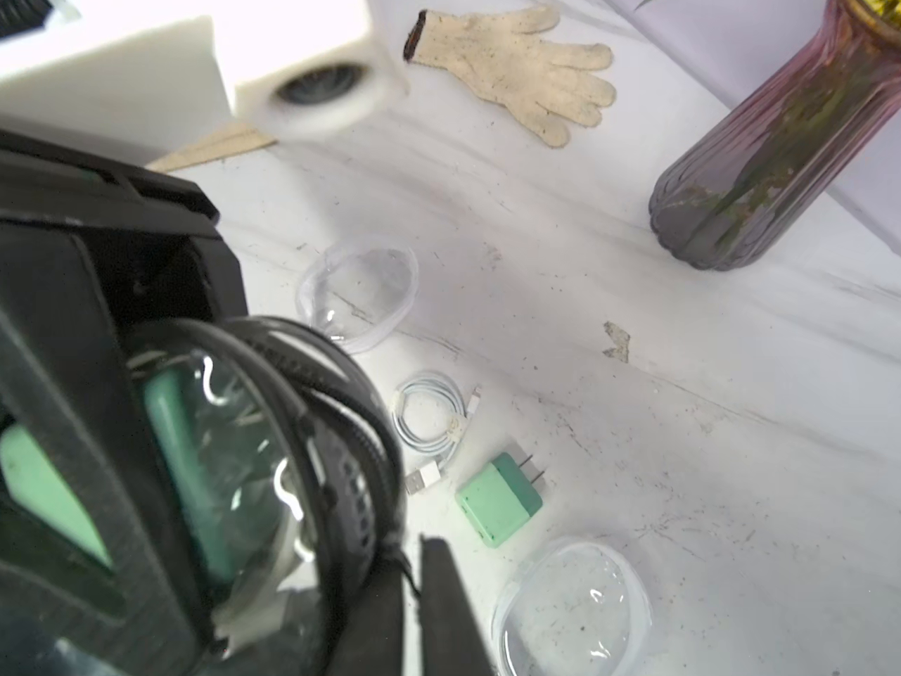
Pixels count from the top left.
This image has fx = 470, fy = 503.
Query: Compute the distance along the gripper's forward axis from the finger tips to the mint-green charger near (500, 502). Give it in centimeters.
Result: 16.5
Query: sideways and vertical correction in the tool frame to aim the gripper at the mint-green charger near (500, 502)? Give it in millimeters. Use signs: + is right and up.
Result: +61, -167
